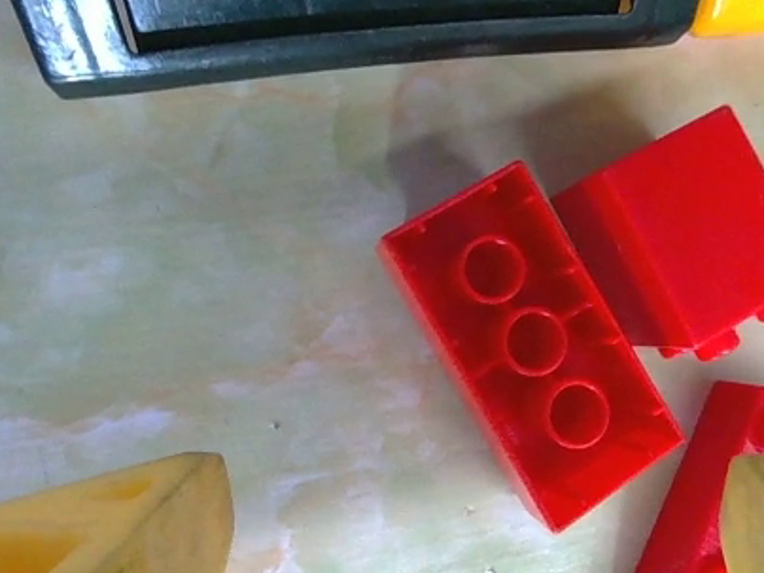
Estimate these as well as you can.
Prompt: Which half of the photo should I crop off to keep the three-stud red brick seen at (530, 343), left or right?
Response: left

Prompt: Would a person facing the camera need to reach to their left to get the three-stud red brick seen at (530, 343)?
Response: yes

